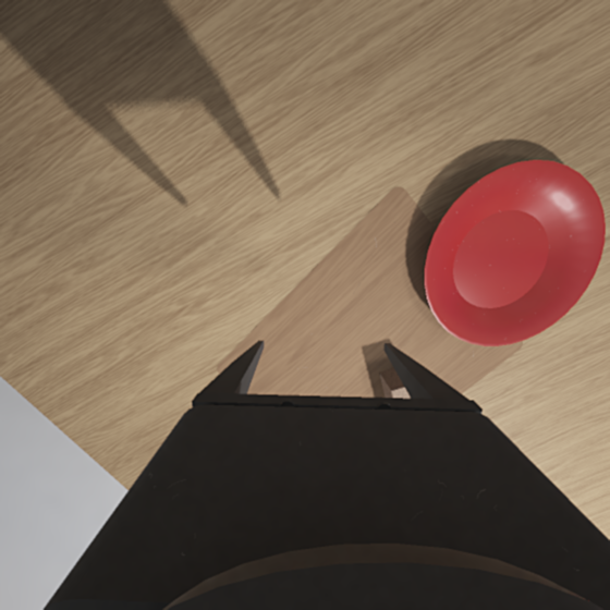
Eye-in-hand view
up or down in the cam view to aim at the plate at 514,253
up
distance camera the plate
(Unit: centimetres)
23cm
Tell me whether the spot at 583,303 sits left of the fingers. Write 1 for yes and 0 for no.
0
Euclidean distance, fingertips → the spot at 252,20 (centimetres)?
25cm
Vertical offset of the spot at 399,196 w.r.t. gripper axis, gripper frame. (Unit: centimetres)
up: 10cm
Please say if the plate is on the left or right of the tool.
right
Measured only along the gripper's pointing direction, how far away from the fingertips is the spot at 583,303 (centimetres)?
11cm
